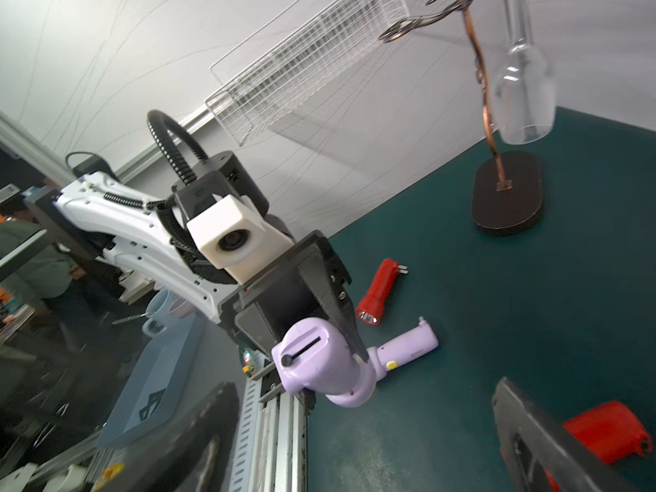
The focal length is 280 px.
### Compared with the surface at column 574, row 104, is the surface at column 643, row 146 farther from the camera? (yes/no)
no

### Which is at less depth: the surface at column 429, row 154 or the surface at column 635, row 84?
the surface at column 635, row 84

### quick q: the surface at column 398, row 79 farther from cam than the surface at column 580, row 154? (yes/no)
yes

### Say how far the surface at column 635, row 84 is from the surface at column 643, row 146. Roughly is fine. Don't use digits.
ten centimetres

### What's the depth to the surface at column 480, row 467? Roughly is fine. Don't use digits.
twenty-nine centimetres

